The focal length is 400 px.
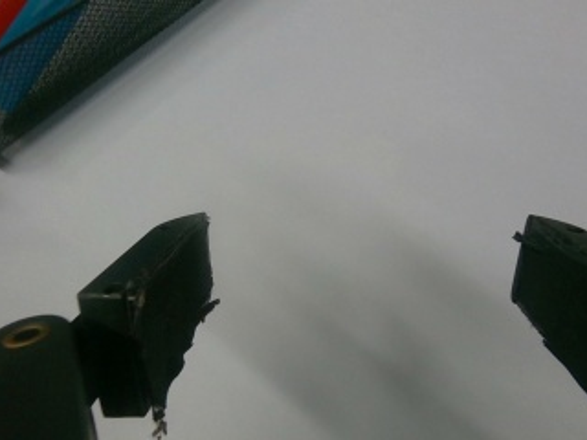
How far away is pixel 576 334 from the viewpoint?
7.2cm

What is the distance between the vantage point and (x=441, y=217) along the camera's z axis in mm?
219

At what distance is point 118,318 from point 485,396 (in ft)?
0.55

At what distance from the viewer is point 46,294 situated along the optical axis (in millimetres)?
225

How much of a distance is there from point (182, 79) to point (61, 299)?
173 millimetres

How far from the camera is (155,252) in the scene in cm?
7.8

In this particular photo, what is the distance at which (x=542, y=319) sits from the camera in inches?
3.19

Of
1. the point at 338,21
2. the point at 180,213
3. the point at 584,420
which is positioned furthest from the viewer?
the point at 338,21

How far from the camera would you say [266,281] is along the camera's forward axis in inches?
8.38

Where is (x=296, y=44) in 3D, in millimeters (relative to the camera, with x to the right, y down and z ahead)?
(3, -136, 310)

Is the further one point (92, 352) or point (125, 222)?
point (125, 222)

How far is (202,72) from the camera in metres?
0.30

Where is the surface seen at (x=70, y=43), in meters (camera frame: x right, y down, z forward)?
(-0.149, -0.119, 0.277)

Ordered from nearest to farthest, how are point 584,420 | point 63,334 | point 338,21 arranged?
point 63,334
point 584,420
point 338,21

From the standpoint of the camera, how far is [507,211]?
21.6cm

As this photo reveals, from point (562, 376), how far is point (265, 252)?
155mm

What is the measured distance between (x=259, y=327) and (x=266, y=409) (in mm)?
38

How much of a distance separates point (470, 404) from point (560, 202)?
125 millimetres

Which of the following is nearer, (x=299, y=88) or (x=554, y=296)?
(x=554, y=296)

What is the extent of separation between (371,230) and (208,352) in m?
0.11

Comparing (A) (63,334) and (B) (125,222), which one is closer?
(A) (63,334)

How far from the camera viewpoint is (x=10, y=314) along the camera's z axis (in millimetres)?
222

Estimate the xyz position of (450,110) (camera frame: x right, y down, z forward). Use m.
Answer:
(0.105, -0.073, 0.258)
